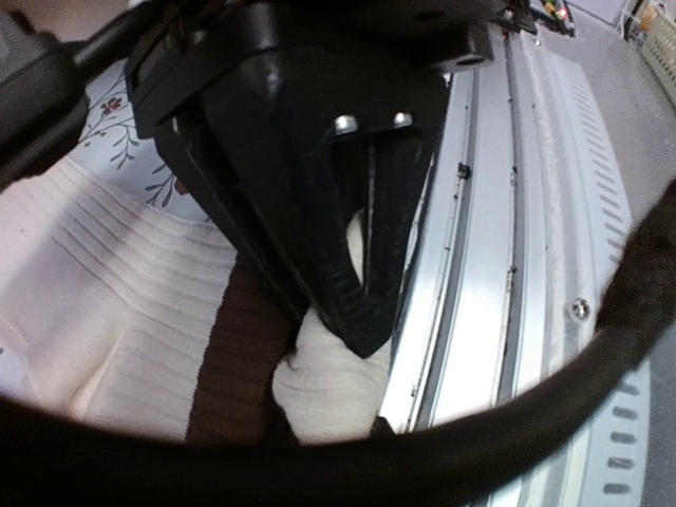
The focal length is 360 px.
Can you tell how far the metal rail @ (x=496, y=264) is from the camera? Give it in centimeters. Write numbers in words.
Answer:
Fourteen centimetres.
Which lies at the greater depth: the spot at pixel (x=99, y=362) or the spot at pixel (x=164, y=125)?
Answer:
The spot at pixel (x=99, y=362).
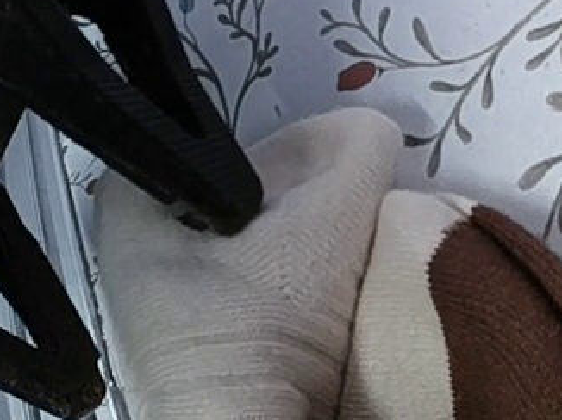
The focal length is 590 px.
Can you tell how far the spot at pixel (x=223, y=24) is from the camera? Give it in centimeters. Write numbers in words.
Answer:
Seventeen centimetres.
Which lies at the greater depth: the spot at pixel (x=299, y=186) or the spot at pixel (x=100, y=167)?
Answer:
The spot at pixel (x=100, y=167).
